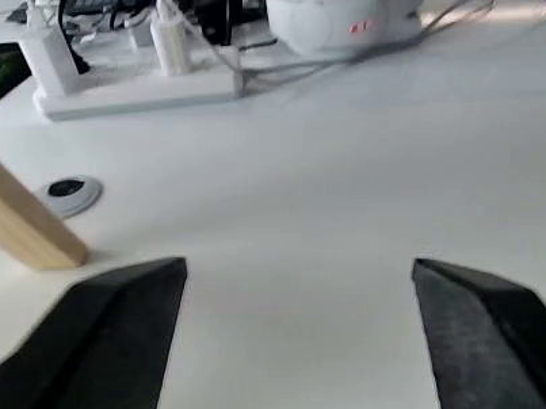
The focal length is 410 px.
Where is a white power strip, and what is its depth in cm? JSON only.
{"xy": [115, 88], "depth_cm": 44.2}
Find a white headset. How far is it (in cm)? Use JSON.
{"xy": [327, 11], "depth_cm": 46.2}
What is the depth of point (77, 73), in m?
0.448
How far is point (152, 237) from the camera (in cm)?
29.5
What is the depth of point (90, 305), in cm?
6.7
